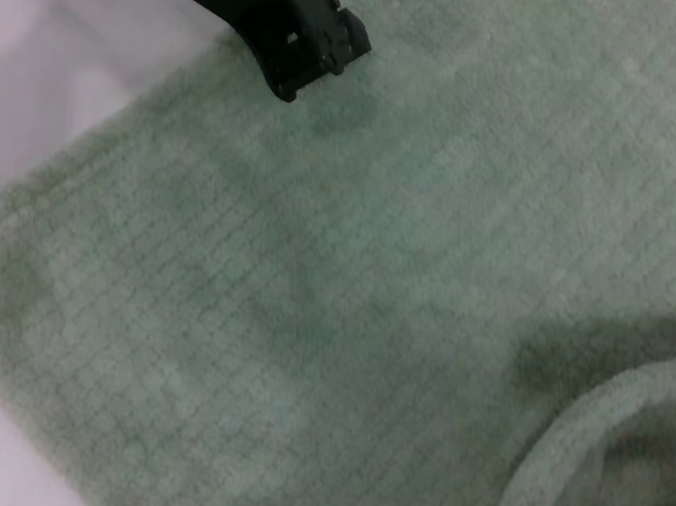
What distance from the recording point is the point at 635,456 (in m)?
0.289

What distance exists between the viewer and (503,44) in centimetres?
35.9

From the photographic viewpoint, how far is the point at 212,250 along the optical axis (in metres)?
0.321

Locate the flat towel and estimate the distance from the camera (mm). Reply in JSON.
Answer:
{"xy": [332, 292], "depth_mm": 316}

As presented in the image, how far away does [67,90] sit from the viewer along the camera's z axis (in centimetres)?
33.7

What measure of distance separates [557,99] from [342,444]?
7.45 inches

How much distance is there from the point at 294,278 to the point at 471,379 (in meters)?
0.086

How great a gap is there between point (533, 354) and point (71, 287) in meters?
0.195

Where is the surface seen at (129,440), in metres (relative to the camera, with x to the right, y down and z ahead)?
(-0.081, 0.073, 0.294)

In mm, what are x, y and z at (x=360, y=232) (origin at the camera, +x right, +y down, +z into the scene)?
(10, -9, 326)

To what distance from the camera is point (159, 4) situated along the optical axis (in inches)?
13.93

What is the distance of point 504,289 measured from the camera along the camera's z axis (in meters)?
0.319

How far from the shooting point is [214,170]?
0.333 m

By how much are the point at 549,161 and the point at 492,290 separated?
2.75 inches

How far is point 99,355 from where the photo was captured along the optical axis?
30.5 cm
